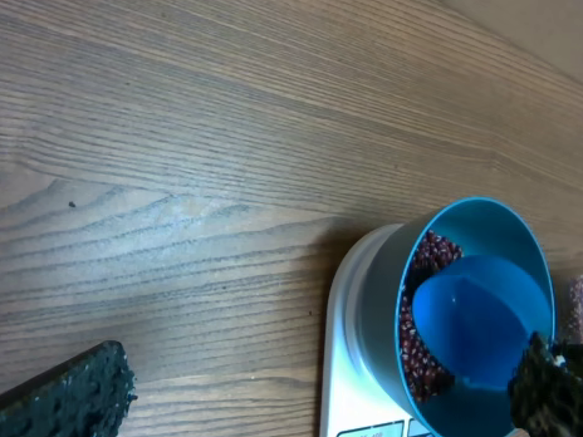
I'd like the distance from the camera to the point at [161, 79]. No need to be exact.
Its depth is about 11 inches.
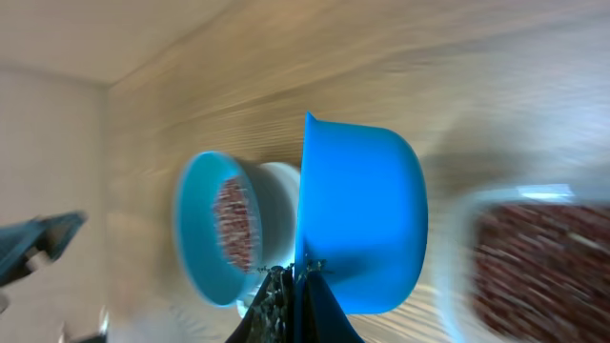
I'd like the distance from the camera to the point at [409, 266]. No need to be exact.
Its depth is about 4 inches.
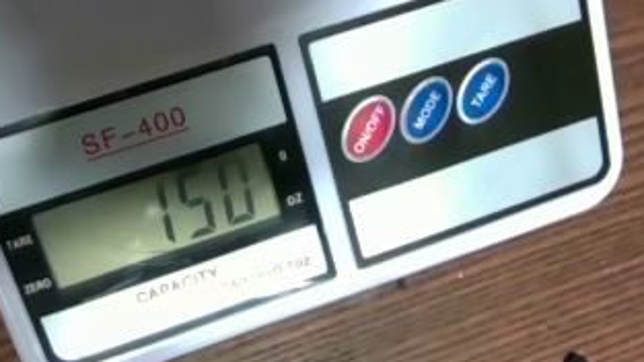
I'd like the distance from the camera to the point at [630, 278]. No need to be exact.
Its depth is about 8 inches.
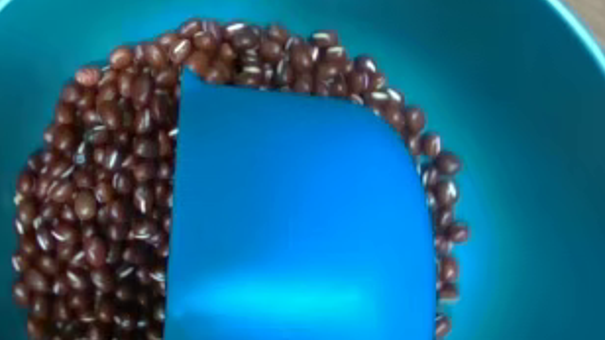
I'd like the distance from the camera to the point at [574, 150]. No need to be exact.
Its depth is about 6 inches.
